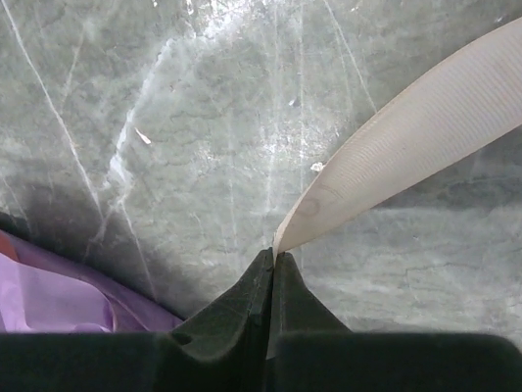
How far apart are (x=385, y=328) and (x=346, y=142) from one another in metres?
0.093

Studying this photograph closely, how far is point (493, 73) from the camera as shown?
3.87 inches

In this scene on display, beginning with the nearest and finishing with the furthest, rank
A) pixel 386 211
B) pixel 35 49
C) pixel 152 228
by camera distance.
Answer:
pixel 386 211, pixel 35 49, pixel 152 228

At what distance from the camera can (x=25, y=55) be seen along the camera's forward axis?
0.603ft

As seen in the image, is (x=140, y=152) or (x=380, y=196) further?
(x=140, y=152)

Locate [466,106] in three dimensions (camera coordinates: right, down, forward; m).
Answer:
(0.052, -0.023, 0.105)

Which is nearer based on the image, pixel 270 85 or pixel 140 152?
pixel 270 85

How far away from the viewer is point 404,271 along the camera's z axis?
0.156 metres

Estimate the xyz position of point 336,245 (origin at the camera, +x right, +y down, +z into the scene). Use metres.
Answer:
(0.030, 0.019, 0.165)

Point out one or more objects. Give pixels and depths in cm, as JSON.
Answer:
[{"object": "cream ribbon", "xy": [476, 88], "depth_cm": 10.2}]

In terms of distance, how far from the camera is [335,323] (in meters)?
0.081

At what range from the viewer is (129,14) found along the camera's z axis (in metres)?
0.145

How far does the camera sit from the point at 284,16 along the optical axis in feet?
0.389

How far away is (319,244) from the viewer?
0.555 feet

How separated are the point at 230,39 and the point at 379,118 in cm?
5.2

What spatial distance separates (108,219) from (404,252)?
0.160 metres

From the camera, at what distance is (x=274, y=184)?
0.527 ft

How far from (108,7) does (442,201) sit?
12.8 cm
